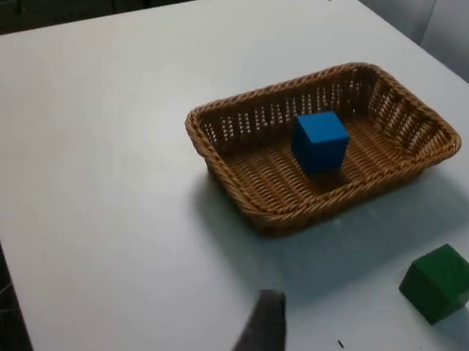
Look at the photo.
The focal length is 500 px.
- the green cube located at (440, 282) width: 7 centimeters
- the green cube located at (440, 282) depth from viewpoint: 47 centimeters
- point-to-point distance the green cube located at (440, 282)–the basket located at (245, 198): 20 centimeters
